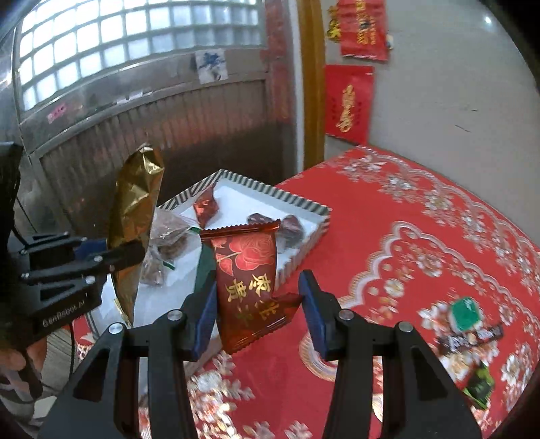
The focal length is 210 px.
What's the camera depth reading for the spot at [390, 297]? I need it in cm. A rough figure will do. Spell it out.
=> twenty centimetres
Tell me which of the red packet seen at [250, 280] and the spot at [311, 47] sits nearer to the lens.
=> the red packet seen at [250, 280]
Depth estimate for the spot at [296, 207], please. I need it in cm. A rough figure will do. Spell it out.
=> thirty centimetres
